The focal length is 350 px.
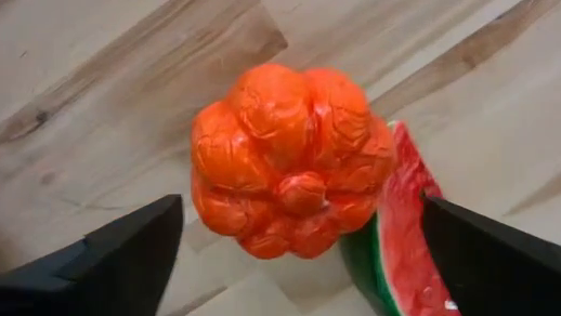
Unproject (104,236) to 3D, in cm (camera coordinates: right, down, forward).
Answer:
(-3.8, 1.7, 7.5)

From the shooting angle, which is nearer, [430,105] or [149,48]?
[149,48]

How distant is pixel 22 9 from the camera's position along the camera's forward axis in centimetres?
14.1

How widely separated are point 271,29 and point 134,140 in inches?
3.25

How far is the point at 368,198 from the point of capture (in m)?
0.13

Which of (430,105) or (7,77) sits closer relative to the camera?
(7,77)

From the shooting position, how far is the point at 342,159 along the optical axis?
11.8cm

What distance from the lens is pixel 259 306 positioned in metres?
0.21

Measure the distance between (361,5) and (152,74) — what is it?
3.98 inches

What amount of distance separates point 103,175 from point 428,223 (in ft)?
0.48

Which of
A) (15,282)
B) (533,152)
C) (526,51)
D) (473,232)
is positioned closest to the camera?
(15,282)

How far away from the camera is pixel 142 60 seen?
155mm

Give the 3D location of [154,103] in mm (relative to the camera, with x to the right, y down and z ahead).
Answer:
(-59, -25, 162)

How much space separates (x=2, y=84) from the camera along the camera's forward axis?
0.490 ft

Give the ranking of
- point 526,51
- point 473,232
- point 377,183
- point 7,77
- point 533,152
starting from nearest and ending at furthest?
point 473,232, point 377,183, point 7,77, point 526,51, point 533,152

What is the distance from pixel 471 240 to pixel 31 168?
0.18 meters

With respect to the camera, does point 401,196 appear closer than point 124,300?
No

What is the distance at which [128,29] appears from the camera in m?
0.15

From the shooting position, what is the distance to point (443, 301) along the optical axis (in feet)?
0.55

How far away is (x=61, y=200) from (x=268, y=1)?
137mm

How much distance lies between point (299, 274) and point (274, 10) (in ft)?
0.47

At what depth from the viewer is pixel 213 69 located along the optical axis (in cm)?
16.1

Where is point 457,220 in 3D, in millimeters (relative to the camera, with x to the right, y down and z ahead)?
(45, 16, 89)
